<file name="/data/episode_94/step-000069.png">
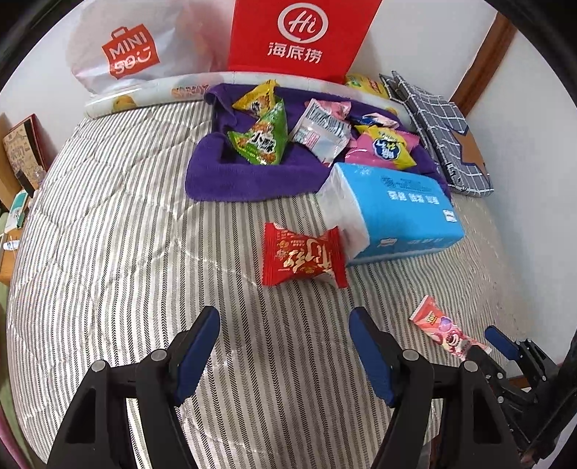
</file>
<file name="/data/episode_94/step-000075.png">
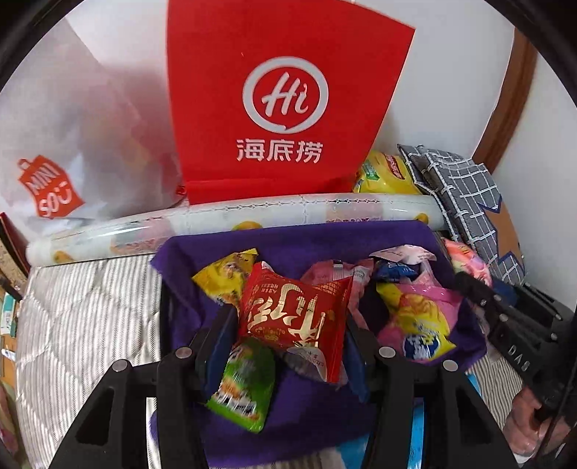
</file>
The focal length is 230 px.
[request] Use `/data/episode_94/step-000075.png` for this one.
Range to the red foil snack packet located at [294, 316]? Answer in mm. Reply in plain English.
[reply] Relative to the camera, the red foil snack packet located at [294, 316] sits at a depth of 97 millimeters.
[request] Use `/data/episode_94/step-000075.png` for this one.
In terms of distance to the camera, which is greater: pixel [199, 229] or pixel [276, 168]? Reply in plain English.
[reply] Of pixel [199, 229] and pixel [276, 168], the more remote from the camera is pixel [276, 168].
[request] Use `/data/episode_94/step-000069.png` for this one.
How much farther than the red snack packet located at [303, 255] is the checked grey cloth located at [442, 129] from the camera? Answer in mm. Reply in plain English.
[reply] Behind the red snack packet located at [303, 255], at a greater camera distance, sits the checked grey cloth located at [442, 129], by 228 millimeters.
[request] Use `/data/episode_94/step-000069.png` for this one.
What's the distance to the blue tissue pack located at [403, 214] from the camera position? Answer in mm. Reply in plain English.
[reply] As far as I can tell, the blue tissue pack located at [403, 214] is 180 millimeters from the camera.
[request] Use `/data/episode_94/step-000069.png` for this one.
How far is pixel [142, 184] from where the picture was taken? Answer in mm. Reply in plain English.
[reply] Relative to the camera, pixel [142, 184] sits at a depth of 207 millimeters.
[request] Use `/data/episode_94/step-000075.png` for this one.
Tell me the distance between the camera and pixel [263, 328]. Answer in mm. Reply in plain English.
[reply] As far as I can tell, pixel [263, 328] is 97 millimeters from the camera.
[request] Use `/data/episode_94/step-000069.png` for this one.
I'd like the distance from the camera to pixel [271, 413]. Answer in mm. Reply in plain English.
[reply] Relative to the camera, pixel [271, 413] sits at a depth of 129 millimeters.
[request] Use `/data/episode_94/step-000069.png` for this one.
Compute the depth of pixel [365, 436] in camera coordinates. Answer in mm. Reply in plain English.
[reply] Along the camera's viewing axis, pixel [365, 436] is 127 millimeters out.
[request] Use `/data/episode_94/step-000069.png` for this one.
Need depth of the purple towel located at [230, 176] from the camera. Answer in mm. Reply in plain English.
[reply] The distance between the camera and the purple towel located at [230, 176] comes out to 195 millimeters.
